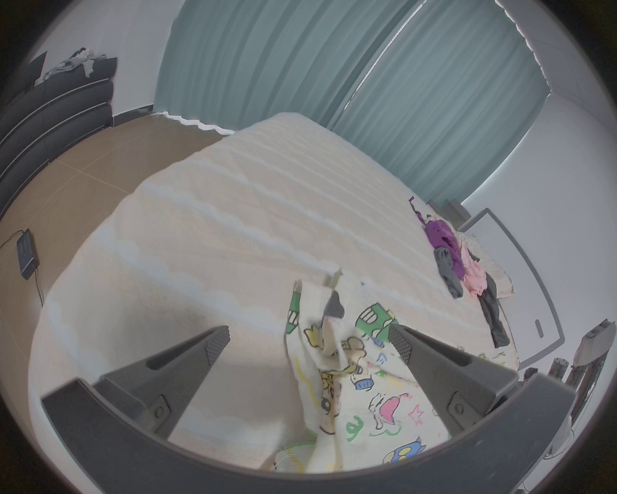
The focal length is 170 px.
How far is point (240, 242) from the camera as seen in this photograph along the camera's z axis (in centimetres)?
14.7

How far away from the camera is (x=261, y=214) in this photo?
18.2 centimetres

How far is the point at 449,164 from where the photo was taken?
1.245m

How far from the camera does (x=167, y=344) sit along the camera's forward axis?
0.073 m

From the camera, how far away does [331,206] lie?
0.272 metres

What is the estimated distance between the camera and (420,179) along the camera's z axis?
1409 mm

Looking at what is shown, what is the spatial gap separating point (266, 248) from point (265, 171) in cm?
14.8

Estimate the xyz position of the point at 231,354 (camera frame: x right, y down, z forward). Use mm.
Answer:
(-49, 69, 90)

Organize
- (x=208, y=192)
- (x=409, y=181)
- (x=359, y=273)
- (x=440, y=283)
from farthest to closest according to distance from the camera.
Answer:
1. (x=409, y=181)
2. (x=440, y=283)
3. (x=359, y=273)
4. (x=208, y=192)

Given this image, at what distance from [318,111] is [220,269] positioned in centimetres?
143.9

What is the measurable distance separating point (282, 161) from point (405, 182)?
1613 mm

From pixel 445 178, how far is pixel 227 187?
2.054m

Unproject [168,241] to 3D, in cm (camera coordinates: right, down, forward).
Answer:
(-11.3, -0.5, 11.1)

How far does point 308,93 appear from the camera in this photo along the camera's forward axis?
975 mm

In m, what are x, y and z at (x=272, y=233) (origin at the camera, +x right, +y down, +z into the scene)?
(-0.037, -0.014, 0.173)

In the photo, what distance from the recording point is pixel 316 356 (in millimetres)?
113

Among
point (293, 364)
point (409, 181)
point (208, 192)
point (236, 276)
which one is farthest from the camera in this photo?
point (409, 181)

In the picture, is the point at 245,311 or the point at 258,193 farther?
the point at 258,193

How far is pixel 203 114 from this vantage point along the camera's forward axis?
1.066 meters

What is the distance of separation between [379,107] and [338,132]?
38.8 cm

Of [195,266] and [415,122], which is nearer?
[195,266]

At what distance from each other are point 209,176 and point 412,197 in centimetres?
87.2

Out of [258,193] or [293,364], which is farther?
[258,193]
